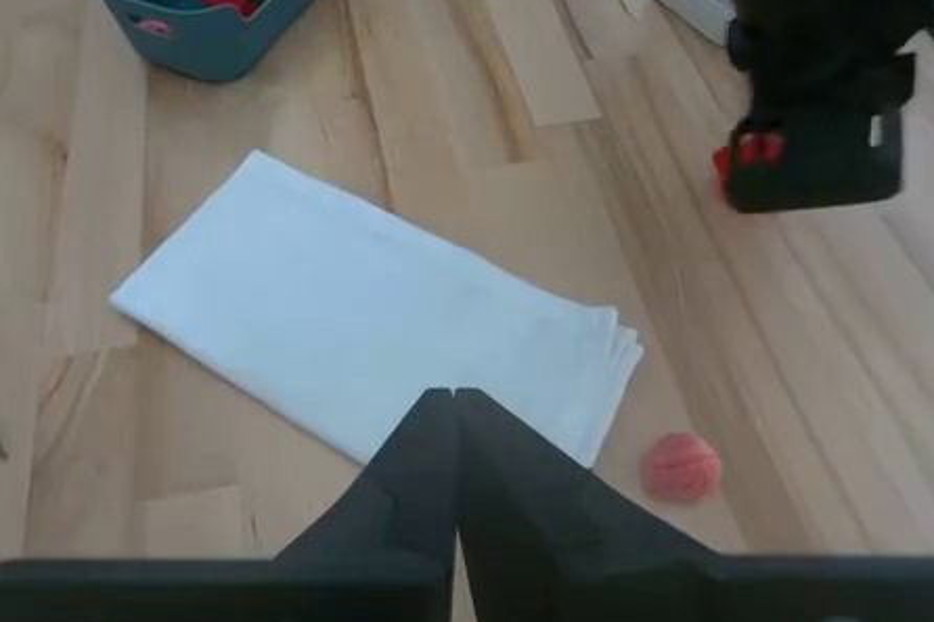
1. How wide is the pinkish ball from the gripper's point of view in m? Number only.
0.03
